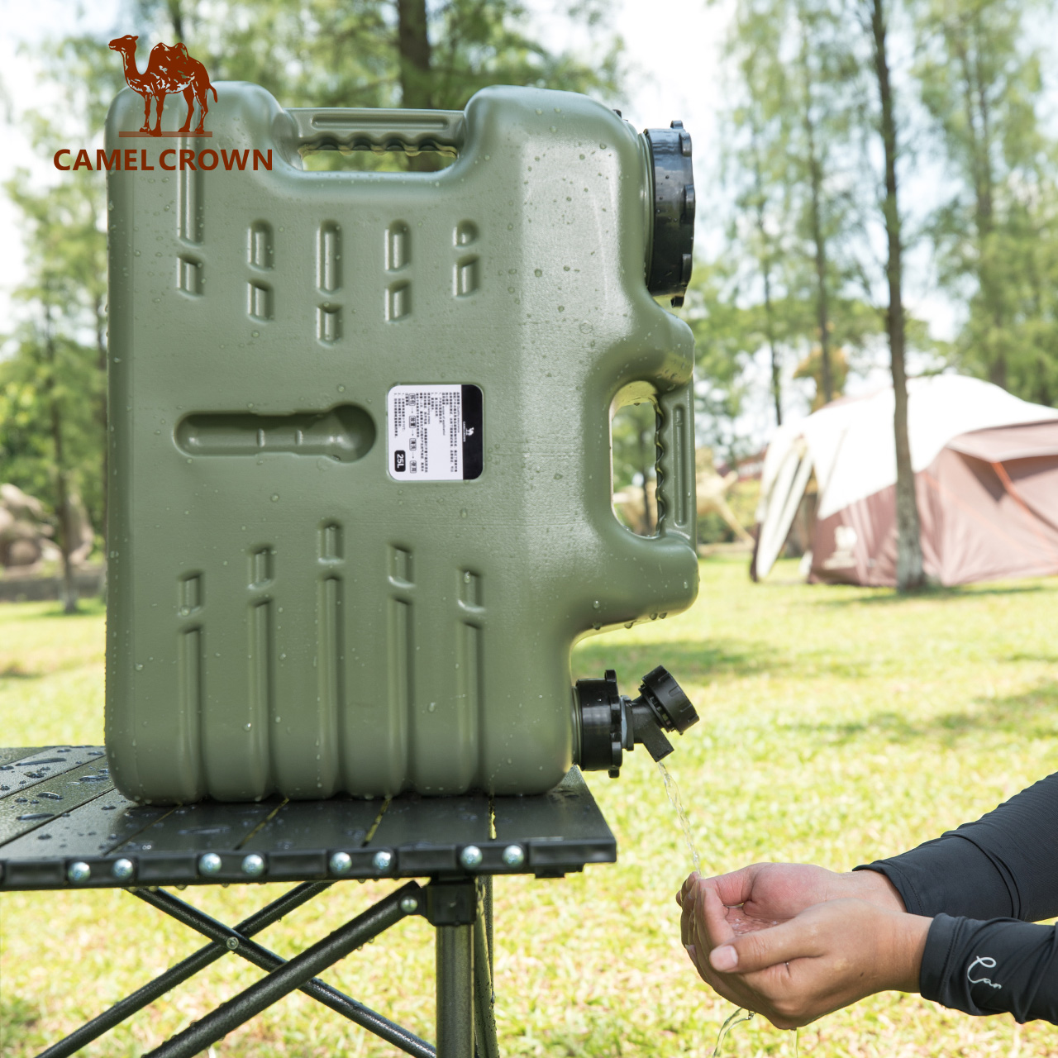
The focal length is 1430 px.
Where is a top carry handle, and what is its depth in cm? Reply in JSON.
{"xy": [380, 131], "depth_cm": 96.9}
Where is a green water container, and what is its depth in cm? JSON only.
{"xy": [386, 442], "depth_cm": 89.6}
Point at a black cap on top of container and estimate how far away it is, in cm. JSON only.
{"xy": [671, 212], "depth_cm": 95.4}
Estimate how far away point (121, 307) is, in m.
0.90
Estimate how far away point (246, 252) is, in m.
0.90
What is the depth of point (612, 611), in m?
0.93
